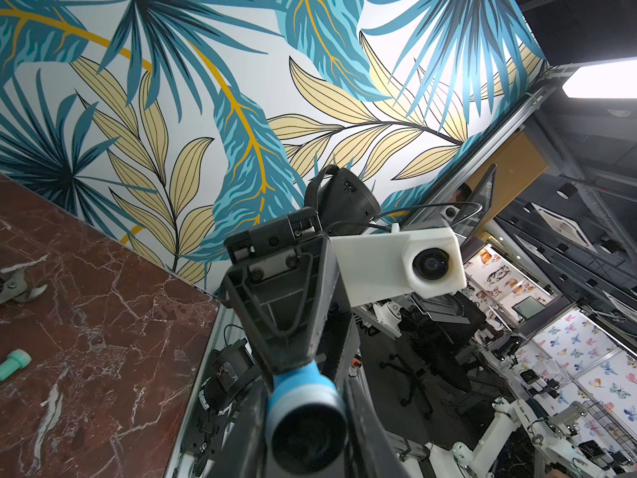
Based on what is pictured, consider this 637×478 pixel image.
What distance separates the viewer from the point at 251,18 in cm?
53.3

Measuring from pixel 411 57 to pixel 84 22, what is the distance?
675 mm

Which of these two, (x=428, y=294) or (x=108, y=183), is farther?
(x=108, y=183)

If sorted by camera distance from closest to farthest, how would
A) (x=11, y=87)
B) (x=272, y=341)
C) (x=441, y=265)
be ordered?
(x=272, y=341)
(x=441, y=265)
(x=11, y=87)

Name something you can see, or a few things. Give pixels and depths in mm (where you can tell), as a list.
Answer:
- teal stamp [11, 364]: 355 mm
- white band [301, 393]

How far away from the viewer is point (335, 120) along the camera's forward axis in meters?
0.632

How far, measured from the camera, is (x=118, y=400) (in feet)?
1.416

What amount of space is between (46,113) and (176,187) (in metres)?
0.301

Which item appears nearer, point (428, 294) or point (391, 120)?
point (428, 294)

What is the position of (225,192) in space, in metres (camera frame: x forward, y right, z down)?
(0.682, -0.242, -0.112)

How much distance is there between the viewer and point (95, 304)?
20.04 inches

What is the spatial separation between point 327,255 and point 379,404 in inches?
103.65

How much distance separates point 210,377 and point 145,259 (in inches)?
13.24

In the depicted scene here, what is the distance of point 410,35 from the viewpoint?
573 millimetres

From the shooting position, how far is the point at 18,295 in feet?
1.381

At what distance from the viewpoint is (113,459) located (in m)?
0.380

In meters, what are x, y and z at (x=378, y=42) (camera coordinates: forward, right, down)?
(0.572, 0.124, -0.389)

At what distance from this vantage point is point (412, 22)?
1.850 feet
